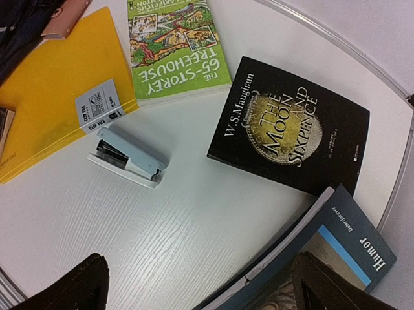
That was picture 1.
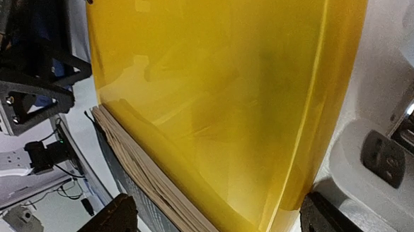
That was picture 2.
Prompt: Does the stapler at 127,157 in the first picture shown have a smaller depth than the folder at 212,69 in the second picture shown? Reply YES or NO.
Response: NO

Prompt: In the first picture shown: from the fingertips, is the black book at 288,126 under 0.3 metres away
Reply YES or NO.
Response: YES

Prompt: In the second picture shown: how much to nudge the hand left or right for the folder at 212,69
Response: left: 0.006 metres

